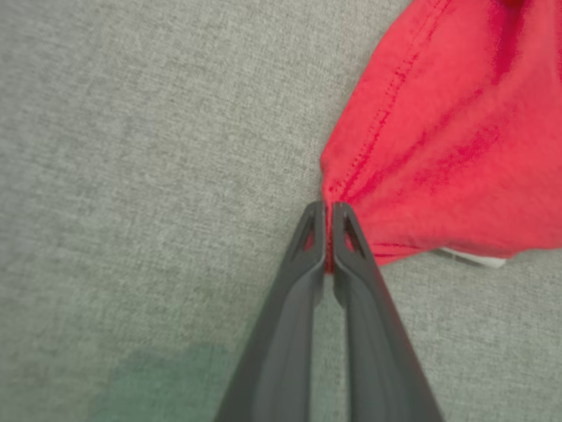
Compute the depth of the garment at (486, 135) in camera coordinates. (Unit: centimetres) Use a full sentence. The estimated depth of the garment at (486, 135) from the camera is 12.4 cm.
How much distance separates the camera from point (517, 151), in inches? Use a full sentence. The distance between the lens and point (517, 151) is 5.0 in.
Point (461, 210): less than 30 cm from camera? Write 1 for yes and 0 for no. 1
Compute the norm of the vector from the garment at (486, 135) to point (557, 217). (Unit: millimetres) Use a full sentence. Measured point to point, the garment at (486, 135) and point (557, 217) are 46 mm apart.
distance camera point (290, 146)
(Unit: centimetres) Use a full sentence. In camera coordinates, point (290, 146) has a depth of 11.0 cm.
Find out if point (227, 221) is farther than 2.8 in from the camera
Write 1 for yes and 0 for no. 1
